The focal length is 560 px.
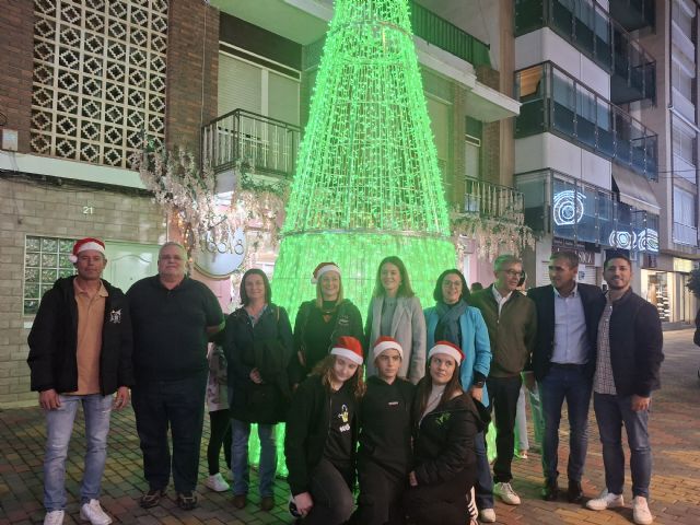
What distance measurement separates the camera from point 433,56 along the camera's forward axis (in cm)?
1292

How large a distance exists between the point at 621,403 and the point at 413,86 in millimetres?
3226

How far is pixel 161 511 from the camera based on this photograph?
4.06 m

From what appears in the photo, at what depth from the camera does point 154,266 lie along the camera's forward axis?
9.09m

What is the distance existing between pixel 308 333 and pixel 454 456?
4.67 feet

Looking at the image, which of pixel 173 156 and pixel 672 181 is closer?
pixel 173 156

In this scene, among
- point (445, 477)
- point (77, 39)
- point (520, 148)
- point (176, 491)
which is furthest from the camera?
point (520, 148)

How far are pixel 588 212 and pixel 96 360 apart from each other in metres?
16.6

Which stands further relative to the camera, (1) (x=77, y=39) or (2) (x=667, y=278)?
(2) (x=667, y=278)

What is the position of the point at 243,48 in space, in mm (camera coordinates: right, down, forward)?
(-1996, -4002, 10500)

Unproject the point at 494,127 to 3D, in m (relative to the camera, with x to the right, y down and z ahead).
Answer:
(4.11, -3.84, 15.93)

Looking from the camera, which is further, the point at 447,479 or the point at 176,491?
the point at 176,491

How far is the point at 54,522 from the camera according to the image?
363 cm

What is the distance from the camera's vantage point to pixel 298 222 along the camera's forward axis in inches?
205

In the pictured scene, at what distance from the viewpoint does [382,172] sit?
5.46 meters

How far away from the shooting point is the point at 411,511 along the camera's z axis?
10.9 feet

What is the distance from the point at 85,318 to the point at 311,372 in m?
1.53

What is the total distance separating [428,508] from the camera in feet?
10.8

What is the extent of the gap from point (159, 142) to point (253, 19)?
129 inches

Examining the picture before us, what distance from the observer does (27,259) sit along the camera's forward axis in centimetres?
779

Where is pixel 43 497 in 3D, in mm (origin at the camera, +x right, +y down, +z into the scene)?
(-2316, 1771, 4234)

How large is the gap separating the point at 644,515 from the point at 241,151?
307 inches

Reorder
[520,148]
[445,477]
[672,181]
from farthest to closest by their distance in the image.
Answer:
[672,181] → [520,148] → [445,477]
